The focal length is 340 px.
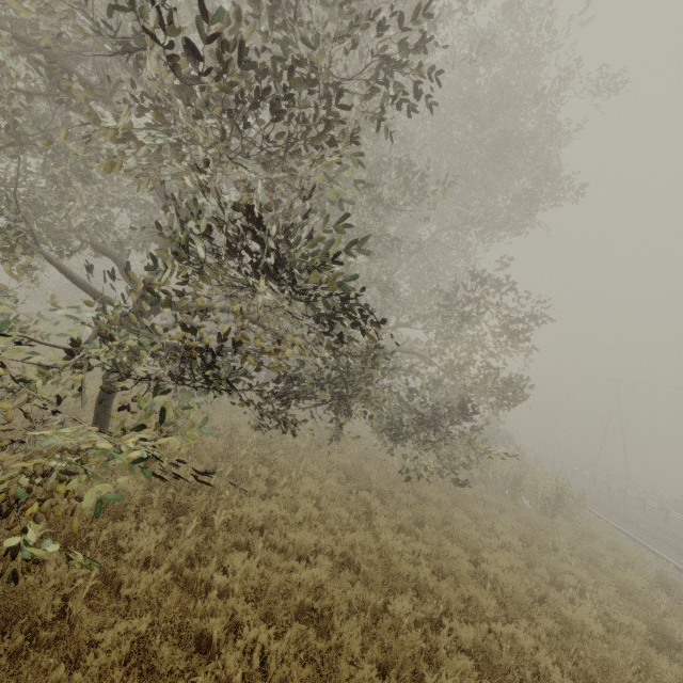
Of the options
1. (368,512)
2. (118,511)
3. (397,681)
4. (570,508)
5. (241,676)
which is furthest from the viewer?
(570,508)

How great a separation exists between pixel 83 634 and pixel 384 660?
12.1 ft

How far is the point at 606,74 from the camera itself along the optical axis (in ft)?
39.6

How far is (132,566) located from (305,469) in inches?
228

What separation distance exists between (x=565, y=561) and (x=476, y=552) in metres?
3.80

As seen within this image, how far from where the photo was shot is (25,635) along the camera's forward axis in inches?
142

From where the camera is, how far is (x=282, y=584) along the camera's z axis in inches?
215

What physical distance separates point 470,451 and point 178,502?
781 centimetres

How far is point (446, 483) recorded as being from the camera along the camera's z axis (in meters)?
14.3

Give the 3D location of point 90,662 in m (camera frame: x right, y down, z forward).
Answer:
(-2.35, 3.00, 3.20)

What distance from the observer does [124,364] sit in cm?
477

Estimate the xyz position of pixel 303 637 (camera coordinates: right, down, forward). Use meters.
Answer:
(-0.53, 4.12, 4.75)

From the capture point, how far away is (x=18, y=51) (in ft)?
16.6

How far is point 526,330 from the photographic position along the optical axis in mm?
12070

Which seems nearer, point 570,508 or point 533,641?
point 533,641

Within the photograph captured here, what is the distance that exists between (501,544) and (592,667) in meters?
3.85

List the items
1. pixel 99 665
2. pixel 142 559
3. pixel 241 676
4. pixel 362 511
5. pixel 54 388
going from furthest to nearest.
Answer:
pixel 54 388 > pixel 362 511 > pixel 142 559 > pixel 241 676 > pixel 99 665

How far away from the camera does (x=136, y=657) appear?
355 centimetres

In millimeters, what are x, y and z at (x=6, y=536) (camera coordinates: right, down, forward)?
(-4791, 2789, 4891)

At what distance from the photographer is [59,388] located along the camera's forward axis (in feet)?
12.0

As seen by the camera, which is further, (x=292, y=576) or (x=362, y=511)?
(x=362, y=511)

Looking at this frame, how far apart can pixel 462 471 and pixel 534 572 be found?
355 inches

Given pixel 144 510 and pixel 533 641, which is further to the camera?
pixel 144 510
